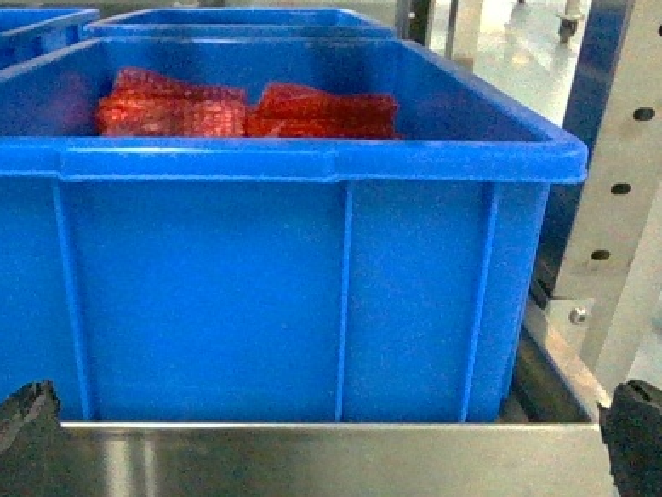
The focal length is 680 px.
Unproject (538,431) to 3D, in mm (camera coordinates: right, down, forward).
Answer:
(107, 95, 365)

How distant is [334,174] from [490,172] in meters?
0.069

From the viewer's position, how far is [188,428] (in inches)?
13.76

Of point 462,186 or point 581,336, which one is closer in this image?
point 462,186

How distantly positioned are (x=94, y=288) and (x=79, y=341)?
0.030 metres

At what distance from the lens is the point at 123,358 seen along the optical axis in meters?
0.345

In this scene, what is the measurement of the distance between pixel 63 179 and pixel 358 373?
0.177 m

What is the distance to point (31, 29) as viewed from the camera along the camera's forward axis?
0.825m

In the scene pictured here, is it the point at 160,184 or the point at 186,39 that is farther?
the point at 186,39

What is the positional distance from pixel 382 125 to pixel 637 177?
29.6 cm

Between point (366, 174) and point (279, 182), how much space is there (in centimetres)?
3.9

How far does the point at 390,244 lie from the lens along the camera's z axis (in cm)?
32.7

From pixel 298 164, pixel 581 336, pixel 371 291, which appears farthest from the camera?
pixel 581 336

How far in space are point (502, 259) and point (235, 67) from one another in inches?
19.68

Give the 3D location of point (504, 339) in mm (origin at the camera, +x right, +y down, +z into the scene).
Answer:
(88, 47, 359)

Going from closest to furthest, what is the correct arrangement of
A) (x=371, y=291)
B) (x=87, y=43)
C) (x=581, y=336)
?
1. (x=371, y=291)
2. (x=581, y=336)
3. (x=87, y=43)

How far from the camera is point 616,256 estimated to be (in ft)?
1.556

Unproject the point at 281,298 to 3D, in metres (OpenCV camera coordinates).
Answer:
(-0.025, 0.025, 0.335)

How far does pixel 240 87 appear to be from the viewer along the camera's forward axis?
0.721m

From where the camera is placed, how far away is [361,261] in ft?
1.081

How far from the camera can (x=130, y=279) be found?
325 mm

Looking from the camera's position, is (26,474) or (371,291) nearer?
(26,474)

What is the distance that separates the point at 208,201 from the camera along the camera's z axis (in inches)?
12.17
